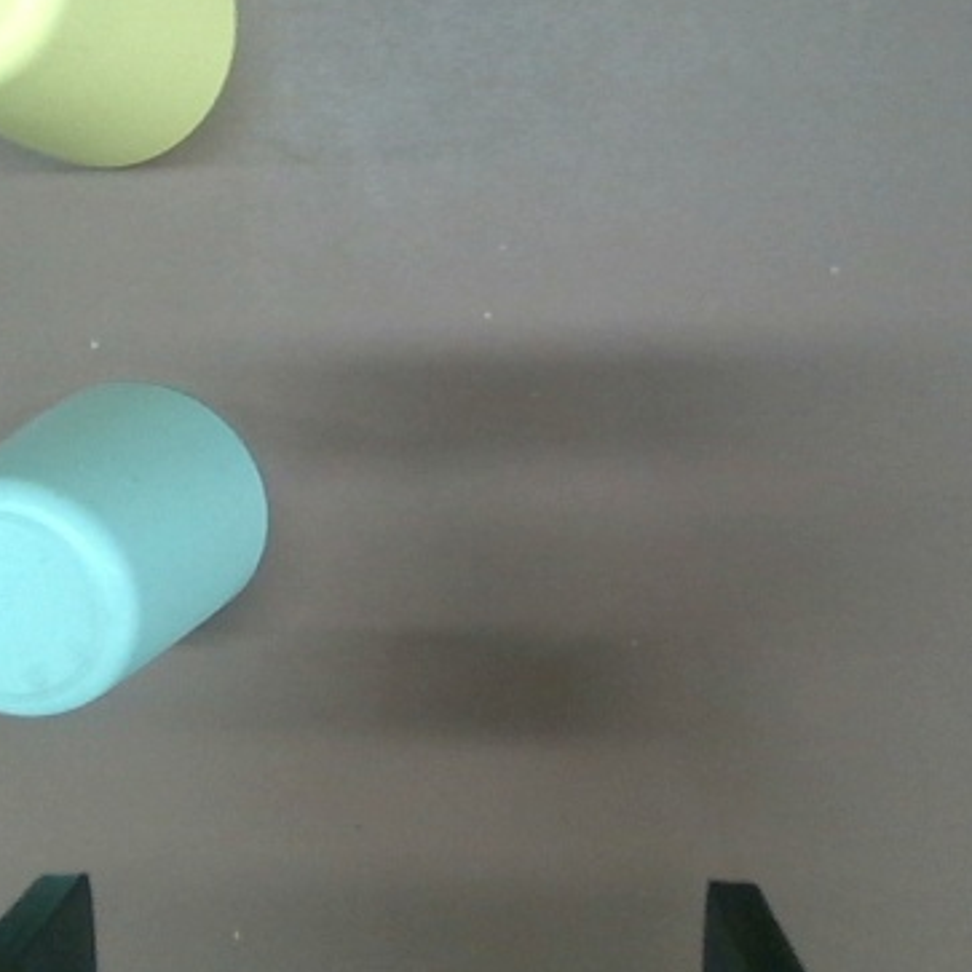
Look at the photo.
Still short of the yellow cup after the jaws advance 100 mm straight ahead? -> no
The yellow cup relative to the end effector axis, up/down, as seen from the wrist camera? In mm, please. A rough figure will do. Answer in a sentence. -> The gripper's vertical error to the yellow cup, expressed in its own frame, is 153 mm up.
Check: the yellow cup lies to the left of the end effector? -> yes
